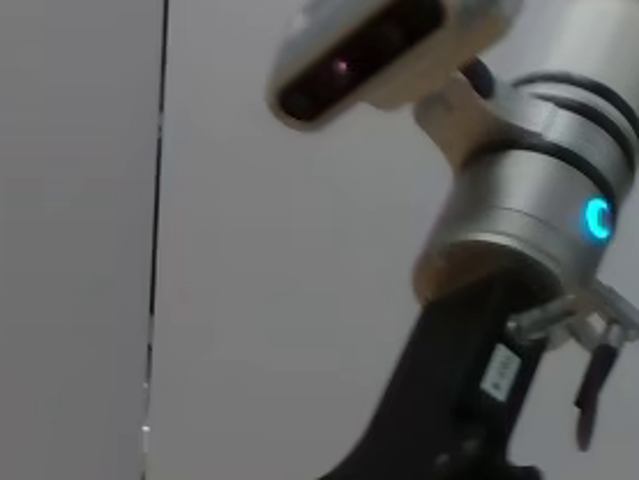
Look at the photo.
Estimate the distance from the camera to the point at column 188, row 439. Measure in millimeters. Tell me briefly.
Answer:
Around 900 mm.
Depth reading at the point at column 21, row 91 (millimeters)? Tell me briefly.
Answer:
822 mm or so.
From the camera's point of view, is the point at column 331, row 414 more than 700 mm away? Return a boolean.
Answer:
true
Give the depth of the point at column 141, row 192 relative to the camera. Measure in millimeters. Tell me briefly.
Answer:
Depth: 950 mm.
Depth estimate for the point at column 570, row 370, please. Measure in millimeters. Tell me briefly.
Answer:
The point at column 570, row 370 sits about 845 mm away.
